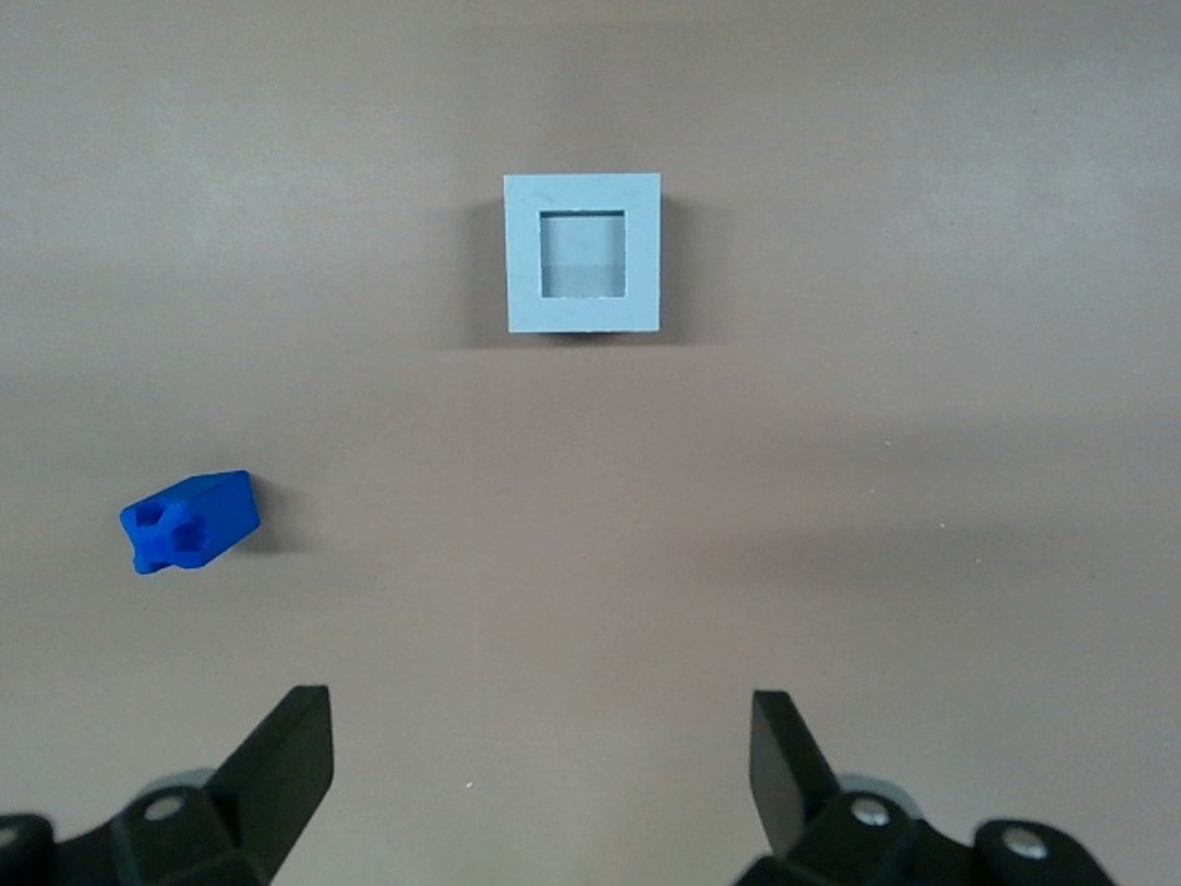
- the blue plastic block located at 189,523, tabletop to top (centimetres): 9
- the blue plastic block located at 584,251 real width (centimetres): 9
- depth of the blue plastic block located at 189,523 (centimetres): 46
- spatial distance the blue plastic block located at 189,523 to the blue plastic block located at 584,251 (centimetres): 31
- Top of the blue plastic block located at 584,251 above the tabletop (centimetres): 8
